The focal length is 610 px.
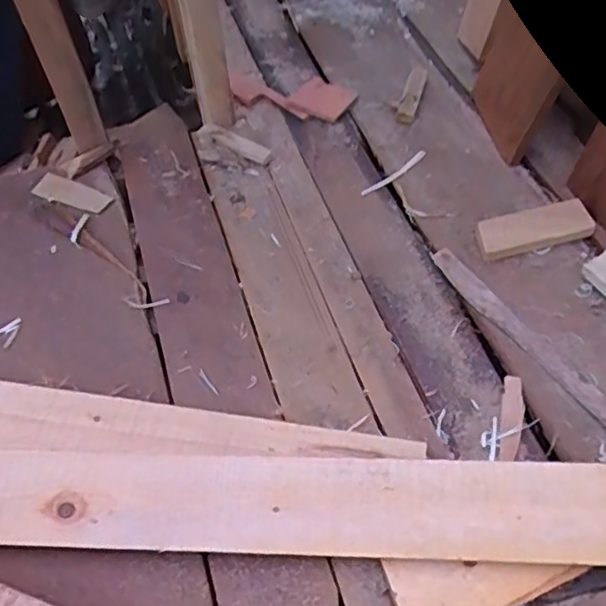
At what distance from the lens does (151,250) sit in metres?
0.793

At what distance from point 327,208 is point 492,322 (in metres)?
0.264

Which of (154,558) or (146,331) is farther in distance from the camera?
(146,331)

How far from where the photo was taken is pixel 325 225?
799mm

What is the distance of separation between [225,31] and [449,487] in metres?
0.833

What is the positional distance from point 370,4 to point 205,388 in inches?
31.21

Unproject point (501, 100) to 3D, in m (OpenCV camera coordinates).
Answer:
(0.278, -0.284, 0.851)

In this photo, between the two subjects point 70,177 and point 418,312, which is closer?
point 418,312

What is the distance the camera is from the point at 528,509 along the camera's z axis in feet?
1.781

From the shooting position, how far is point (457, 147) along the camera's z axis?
0.873 m

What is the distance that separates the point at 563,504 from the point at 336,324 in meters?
0.301

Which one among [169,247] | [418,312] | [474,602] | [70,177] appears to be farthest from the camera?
[70,177]

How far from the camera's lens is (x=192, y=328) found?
0.714m

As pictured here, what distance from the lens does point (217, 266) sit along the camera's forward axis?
2.511ft

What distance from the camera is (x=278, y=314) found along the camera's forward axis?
2.386ft

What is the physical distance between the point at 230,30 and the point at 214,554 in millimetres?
858

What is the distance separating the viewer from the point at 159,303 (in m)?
0.739

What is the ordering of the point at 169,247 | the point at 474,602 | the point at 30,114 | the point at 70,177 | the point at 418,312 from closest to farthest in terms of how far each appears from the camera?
the point at 474,602 → the point at 418,312 → the point at 169,247 → the point at 70,177 → the point at 30,114

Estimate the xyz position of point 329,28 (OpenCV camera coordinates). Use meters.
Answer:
(0.046, -0.479, 1.062)

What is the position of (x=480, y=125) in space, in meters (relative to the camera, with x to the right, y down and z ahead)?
(0.262, -0.262, 0.898)

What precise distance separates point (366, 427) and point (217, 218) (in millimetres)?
352

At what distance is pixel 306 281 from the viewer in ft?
2.446

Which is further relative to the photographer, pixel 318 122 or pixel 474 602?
pixel 318 122
